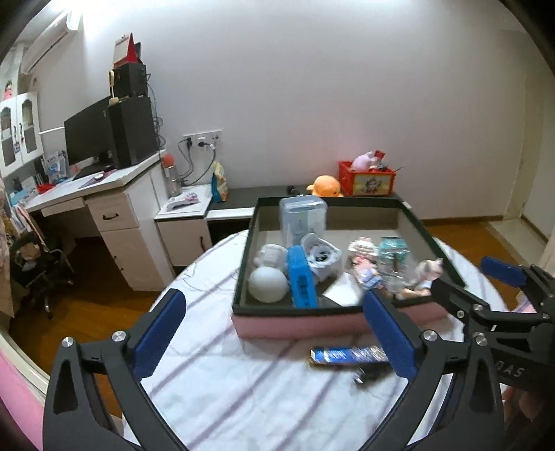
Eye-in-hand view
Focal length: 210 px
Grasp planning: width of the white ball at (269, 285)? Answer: 4.7 cm wide.
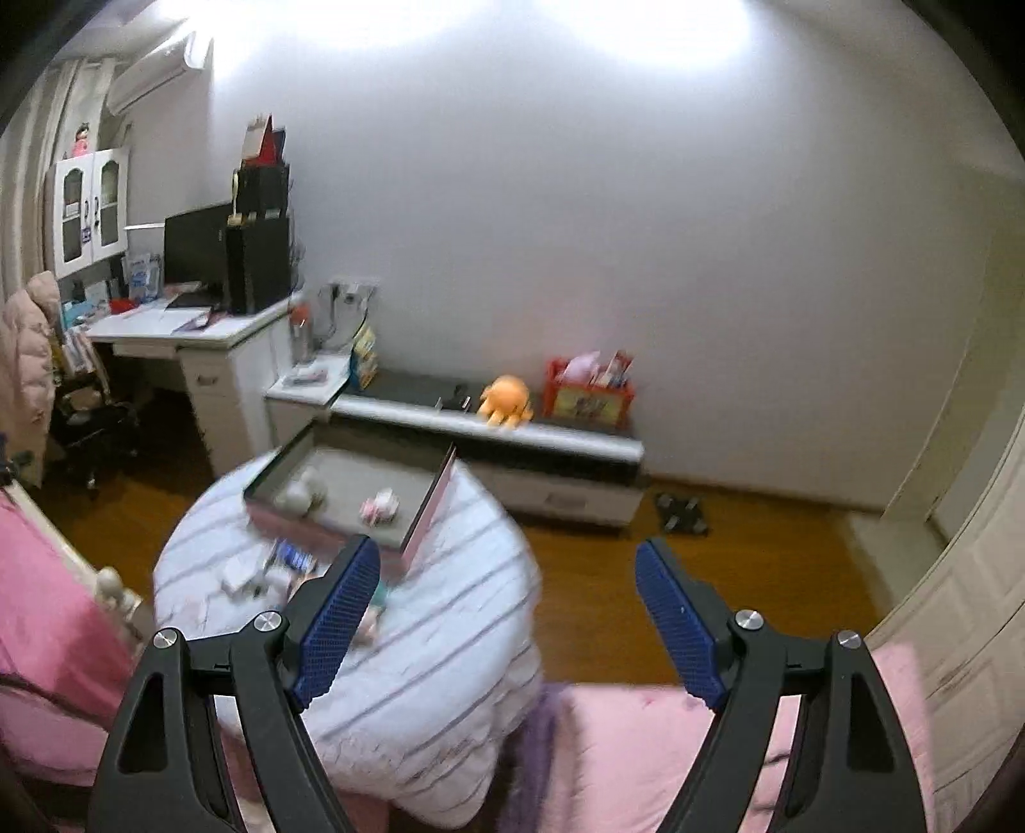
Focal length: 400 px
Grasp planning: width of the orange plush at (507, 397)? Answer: 17.5 cm wide.
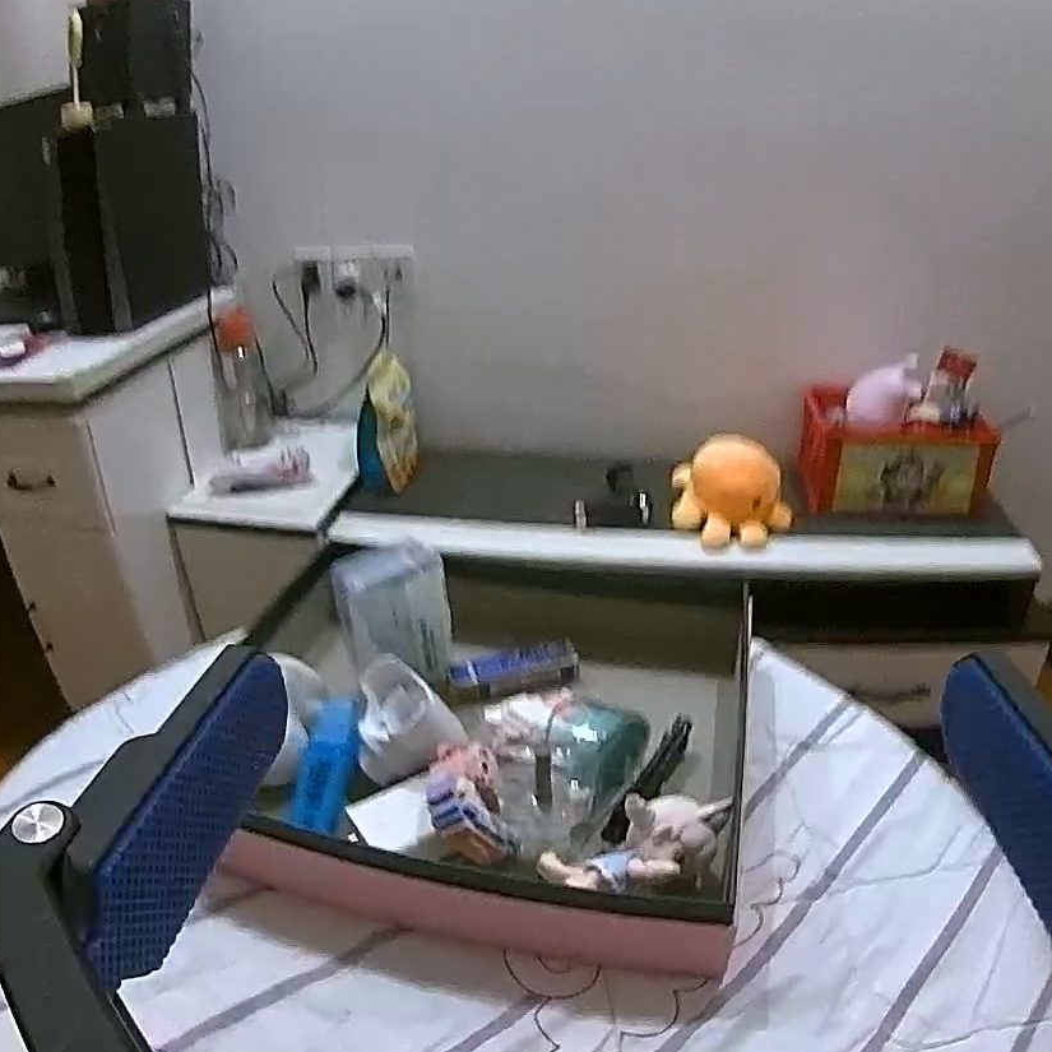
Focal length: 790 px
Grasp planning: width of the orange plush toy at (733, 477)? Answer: 15.9 cm wide.
